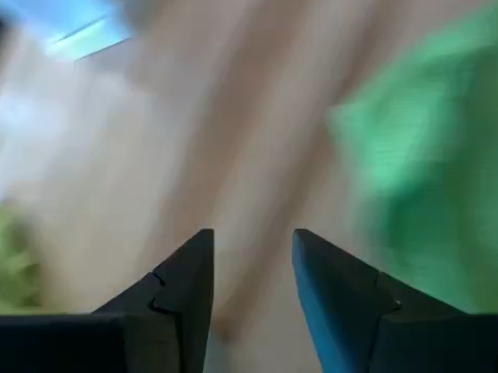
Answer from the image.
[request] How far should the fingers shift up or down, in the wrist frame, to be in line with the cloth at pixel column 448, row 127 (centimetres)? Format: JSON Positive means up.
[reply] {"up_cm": 3.1}
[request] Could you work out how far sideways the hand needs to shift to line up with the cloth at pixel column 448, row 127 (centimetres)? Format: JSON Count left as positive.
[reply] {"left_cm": -8.2}
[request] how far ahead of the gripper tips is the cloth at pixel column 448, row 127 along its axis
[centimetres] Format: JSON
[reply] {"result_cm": 4.4}
